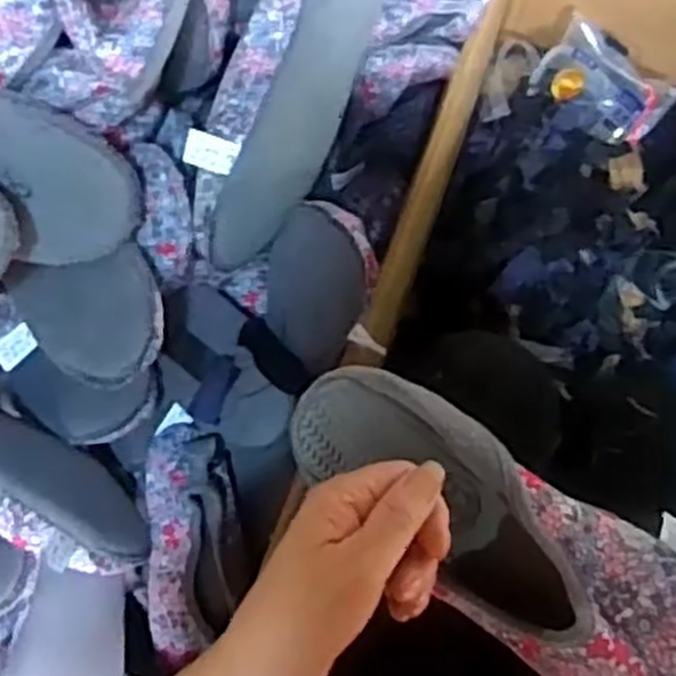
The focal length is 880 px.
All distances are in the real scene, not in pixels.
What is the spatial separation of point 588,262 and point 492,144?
0.164m

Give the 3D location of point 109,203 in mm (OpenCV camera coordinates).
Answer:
(-138, -80, 558)

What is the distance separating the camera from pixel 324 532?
1.227 ft

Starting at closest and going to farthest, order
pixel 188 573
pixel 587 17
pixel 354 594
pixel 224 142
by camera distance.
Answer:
pixel 354 594, pixel 224 142, pixel 188 573, pixel 587 17

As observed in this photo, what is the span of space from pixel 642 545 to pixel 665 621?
3.7cm

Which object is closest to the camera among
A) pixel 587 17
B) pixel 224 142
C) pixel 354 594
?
pixel 354 594

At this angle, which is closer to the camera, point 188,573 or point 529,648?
point 529,648

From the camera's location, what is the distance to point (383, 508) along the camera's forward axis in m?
0.375

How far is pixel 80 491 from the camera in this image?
0.664 m

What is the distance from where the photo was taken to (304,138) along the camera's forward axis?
2.061 feet

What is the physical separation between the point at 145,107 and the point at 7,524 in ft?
0.993

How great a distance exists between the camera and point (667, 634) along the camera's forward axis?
1.298 ft

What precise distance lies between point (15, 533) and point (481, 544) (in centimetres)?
35.3

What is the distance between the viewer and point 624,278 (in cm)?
97.1

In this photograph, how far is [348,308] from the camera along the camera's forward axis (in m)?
0.634

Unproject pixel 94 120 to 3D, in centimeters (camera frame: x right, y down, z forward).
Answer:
(-15.4, -13.6, 59.2)

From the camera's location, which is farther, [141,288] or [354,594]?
[141,288]

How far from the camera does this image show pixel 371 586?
364 millimetres

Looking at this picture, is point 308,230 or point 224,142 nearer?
point 224,142

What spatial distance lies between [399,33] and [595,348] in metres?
0.450

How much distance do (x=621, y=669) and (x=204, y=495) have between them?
375 mm

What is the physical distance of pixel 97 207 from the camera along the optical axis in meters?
0.555

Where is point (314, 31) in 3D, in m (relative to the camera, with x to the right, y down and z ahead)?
(-0.014, -0.193, 0.590)
